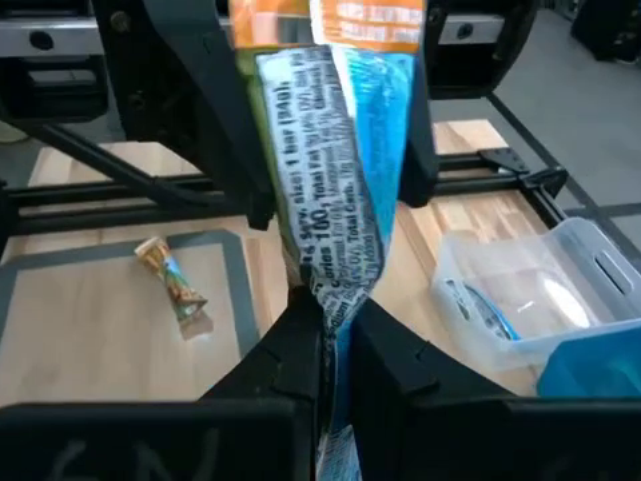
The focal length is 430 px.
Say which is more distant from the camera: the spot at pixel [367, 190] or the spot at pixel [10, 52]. the spot at pixel [10, 52]
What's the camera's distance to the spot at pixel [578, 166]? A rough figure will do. approx. 87 in
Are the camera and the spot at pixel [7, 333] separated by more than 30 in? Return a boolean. false
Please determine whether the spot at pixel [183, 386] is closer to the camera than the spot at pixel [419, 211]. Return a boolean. true
